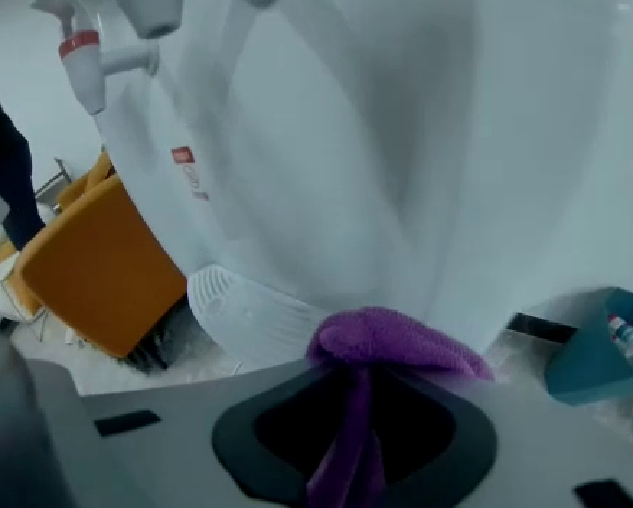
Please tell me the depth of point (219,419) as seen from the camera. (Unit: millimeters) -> roughly 55 mm
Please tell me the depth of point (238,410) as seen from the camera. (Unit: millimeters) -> roughly 59 mm
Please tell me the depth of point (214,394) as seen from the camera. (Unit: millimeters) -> roughly 67 mm
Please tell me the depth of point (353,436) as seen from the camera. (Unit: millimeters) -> roughly 95 mm
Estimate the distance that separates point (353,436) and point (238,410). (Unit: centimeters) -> roughly 7.4 cm
